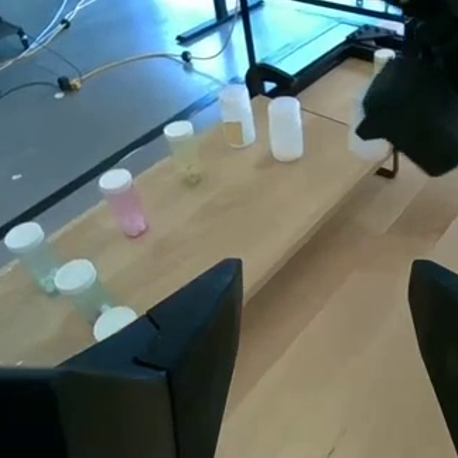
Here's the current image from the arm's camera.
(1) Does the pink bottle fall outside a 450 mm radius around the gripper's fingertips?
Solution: Nope.
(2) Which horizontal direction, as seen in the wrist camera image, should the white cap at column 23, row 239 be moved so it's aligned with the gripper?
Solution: Right.
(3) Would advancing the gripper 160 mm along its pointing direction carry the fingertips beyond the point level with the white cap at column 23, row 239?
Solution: Nope.
